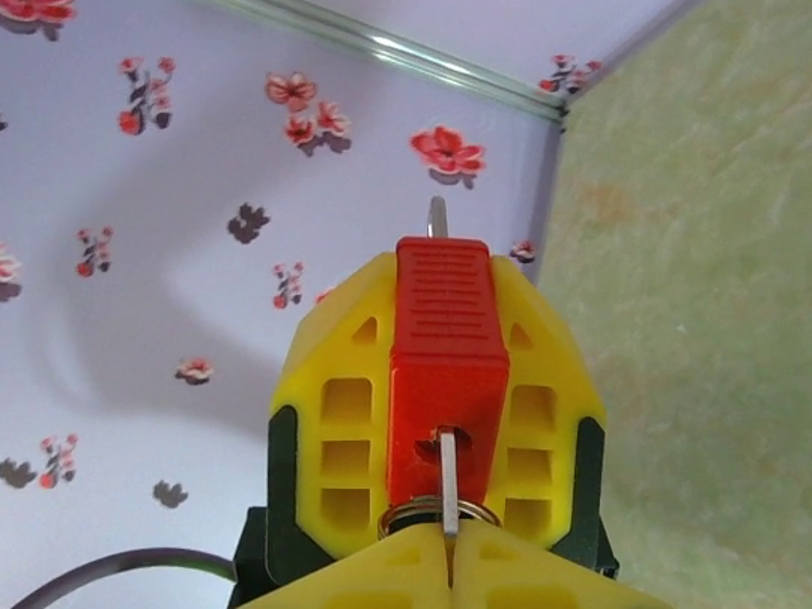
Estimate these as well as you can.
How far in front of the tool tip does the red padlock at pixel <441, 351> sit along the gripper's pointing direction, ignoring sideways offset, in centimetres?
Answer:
1.7
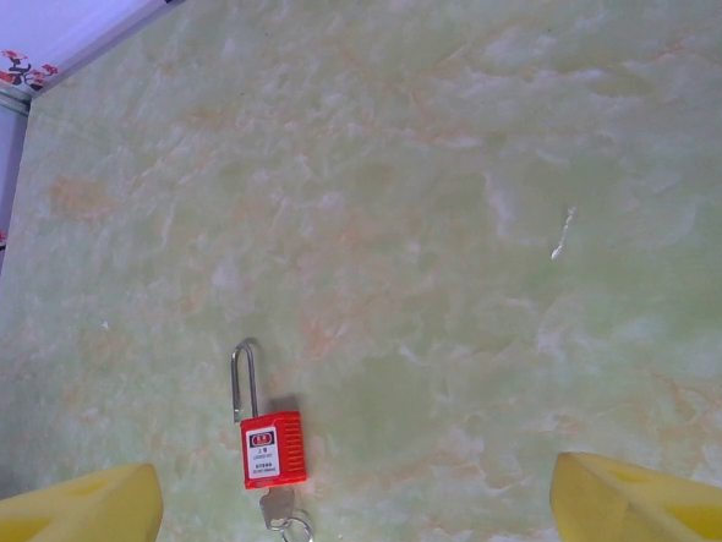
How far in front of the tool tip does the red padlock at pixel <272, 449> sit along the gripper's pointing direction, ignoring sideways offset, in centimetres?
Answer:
16.6
